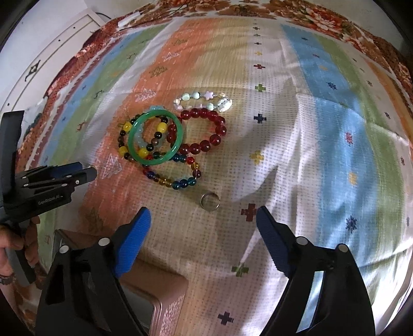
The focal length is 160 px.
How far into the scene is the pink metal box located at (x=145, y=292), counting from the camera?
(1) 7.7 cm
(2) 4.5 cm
1
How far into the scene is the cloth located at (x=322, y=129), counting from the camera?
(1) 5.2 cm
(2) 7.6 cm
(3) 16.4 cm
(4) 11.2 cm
3
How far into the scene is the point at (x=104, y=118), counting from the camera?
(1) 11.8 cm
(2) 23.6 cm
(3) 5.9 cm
2
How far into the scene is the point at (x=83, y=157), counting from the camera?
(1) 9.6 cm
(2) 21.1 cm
2
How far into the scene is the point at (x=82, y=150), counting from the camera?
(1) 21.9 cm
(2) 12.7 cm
1
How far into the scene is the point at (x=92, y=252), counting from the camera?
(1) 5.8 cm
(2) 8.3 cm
1
